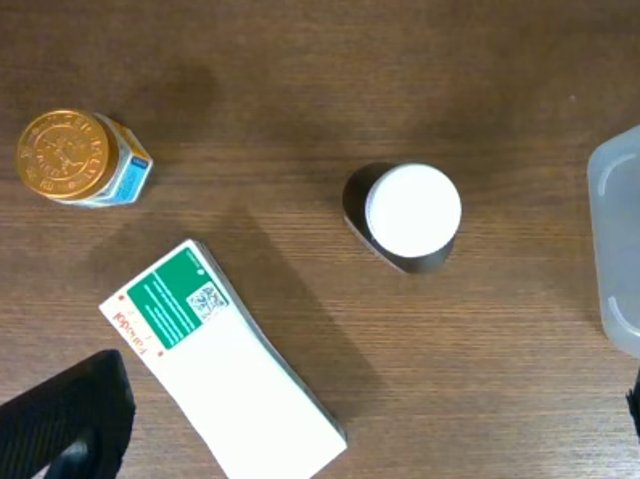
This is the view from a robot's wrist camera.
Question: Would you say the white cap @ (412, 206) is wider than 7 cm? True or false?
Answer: False

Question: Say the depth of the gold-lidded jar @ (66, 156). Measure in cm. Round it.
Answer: Around 22 cm

